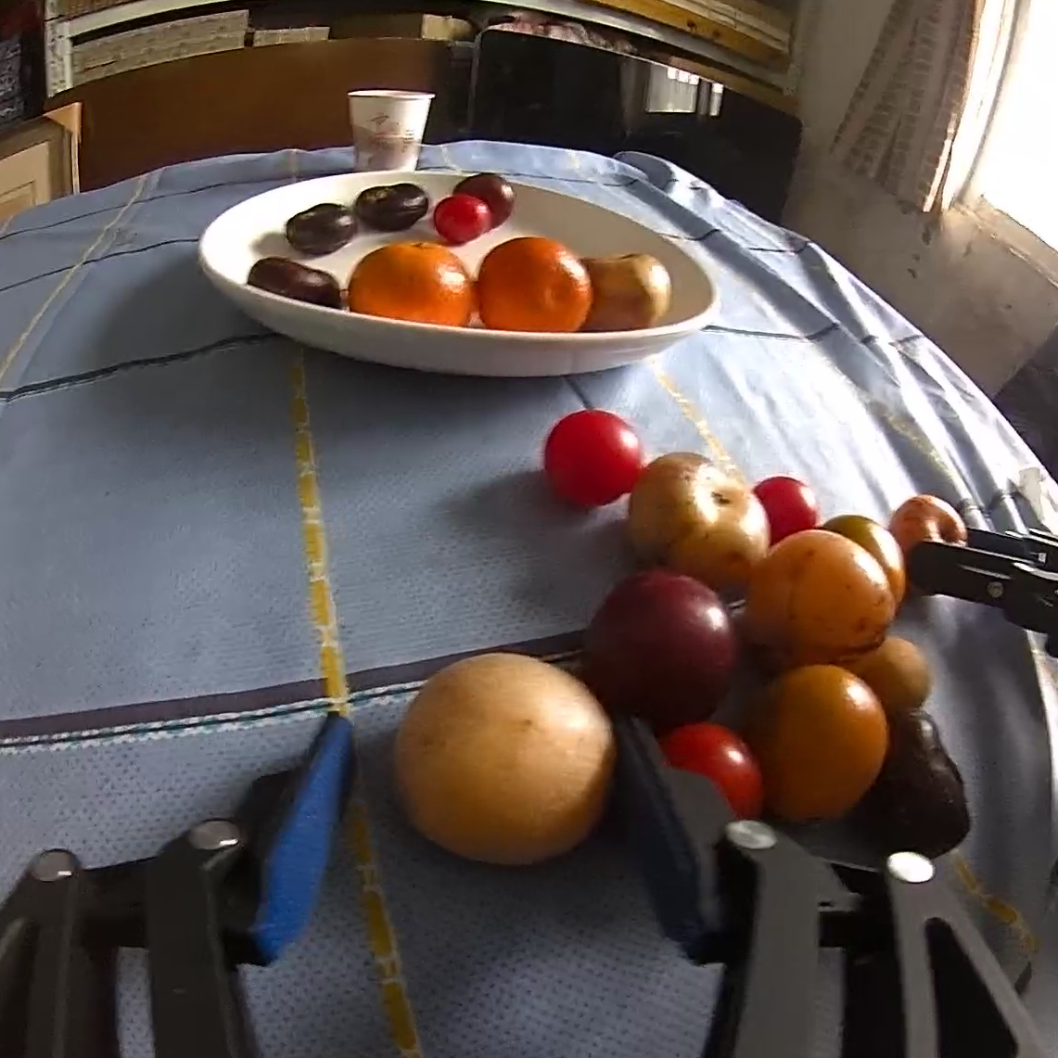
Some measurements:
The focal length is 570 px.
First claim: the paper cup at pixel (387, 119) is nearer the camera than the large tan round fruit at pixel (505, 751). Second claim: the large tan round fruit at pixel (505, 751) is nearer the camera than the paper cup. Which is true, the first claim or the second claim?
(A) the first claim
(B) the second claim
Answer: B
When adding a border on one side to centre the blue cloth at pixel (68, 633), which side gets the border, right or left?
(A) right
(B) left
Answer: B
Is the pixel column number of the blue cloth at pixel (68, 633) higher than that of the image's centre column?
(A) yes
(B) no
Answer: B
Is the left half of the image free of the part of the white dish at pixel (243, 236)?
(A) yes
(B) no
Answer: B
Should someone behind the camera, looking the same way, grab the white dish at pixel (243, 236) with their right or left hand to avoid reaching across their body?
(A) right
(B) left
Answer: B
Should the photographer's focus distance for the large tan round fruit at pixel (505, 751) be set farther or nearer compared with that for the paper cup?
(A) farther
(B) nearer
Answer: B
